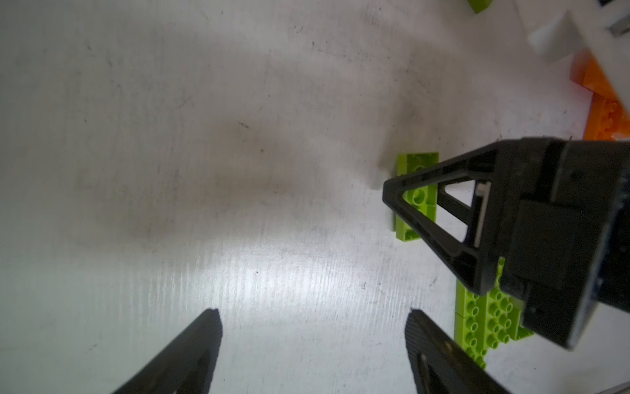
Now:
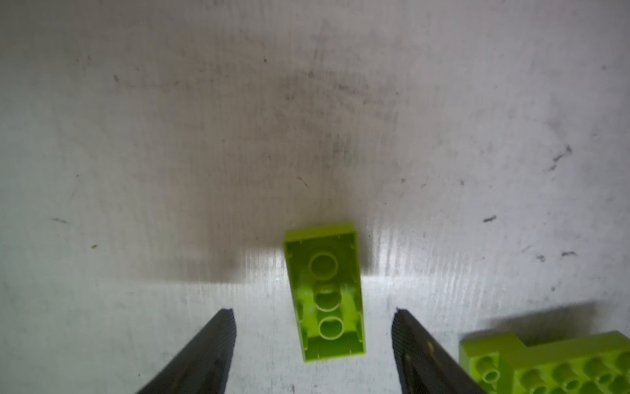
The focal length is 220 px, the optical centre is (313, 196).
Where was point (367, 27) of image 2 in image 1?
[432, 56]
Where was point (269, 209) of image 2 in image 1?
[375, 143]
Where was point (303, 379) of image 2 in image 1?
[372, 278]
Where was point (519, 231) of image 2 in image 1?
hidden
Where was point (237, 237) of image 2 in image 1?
[354, 158]
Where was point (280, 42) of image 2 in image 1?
[396, 51]
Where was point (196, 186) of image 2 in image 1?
[339, 119]
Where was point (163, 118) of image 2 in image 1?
[332, 73]
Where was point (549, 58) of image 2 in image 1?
[493, 91]
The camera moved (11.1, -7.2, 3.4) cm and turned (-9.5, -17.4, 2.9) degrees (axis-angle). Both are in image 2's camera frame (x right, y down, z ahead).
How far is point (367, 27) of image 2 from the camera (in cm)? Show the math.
Match in image 1: (432, 56)
Lens distortion: small, but non-square pixels can throw off triangulation
Depth ≈ 8.3 cm
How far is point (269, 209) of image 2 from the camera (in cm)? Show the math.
Match in image 1: (375, 143)
Lens distortion: small
Without the rotation = (375, 143) rotated by (9.5, 17.4, -2.9) degrees = (459, 85)
Shift in x = 459 - 269 = 190 px
Pixels from centre = 459 - 313 = 146 px
Depth = (focal length · move right - pixels from centre · move ahead) / shift = (220 · 11.1 - 146 · 3.4) / 190 = (2442 - 496.4) / 190 = 1945.6 / 190 = 10.2 cm
